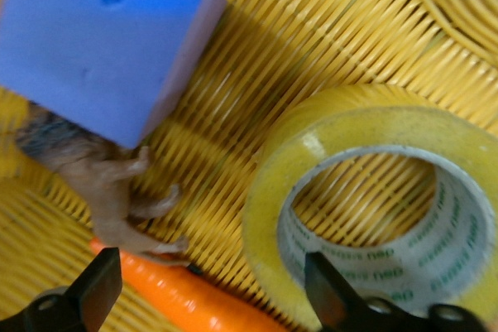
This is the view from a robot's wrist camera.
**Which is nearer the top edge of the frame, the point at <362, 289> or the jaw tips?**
The jaw tips are closer to the top edge than the point at <362, 289>.

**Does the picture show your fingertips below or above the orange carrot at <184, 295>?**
In the picture, the fingertips are above the orange carrot at <184, 295>.

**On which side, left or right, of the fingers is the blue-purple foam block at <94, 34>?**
Left for the blue-purple foam block at <94, 34>.

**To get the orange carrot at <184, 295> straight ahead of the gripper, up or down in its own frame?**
To aim directly at the orange carrot at <184, 295>, the end effector must shift, in its own frame, down.

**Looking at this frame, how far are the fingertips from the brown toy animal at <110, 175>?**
The fingertips are 66 millimetres from the brown toy animal at <110, 175>.

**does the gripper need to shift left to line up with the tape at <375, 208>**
no

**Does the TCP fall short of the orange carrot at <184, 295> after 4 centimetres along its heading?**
no

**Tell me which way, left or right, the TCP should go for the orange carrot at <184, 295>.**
Hmm, left.

